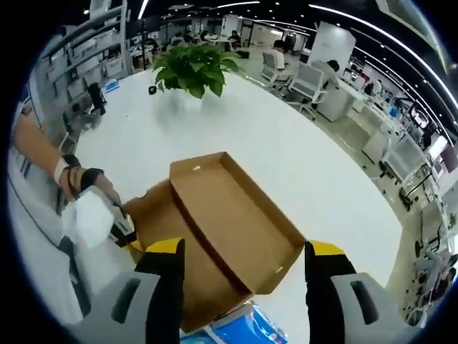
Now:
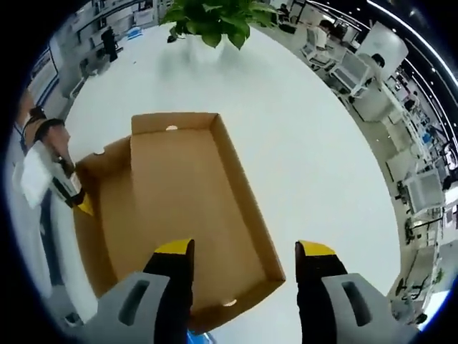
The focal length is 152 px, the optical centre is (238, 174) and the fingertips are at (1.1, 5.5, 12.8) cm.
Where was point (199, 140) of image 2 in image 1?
[217, 172]
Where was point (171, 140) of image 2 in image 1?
[199, 176]
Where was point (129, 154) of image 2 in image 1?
[174, 193]
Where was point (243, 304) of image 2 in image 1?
[285, 268]
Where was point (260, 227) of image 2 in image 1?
[281, 217]
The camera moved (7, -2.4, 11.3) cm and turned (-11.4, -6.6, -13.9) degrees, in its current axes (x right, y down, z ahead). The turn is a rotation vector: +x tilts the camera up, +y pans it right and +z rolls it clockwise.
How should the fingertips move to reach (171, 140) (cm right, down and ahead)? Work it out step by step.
In image 1: (199, 176)
Lens distortion: too large to triangulate
Estimated depth ≈ 22.6 cm
Right of the camera ≈ -11.1 cm
Down from the camera ≈ -5.7 cm
From the fingertips = (right, down, depth) − fingertips = (-11.1, -5.7, 22.6) − (1.1, 5.5, 12.8) = (-12.2, -11.2, 9.8) cm
Is that point where the fingertips would close? no
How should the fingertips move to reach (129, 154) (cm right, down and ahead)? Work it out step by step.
In image 1: (174, 193)
Lens distortion: too large to triangulate
Estimated depth ≈ 21.8 cm
Right of the camera ≈ -19.6 cm
Down from the camera ≈ -3.6 cm
From the fingertips = (right, down, depth) − fingertips = (-19.6, -3.6, 21.8) − (1.1, 5.5, 12.8) = (-20.7, -9.1, 9.0) cm
Is that point where the fingertips would close? no
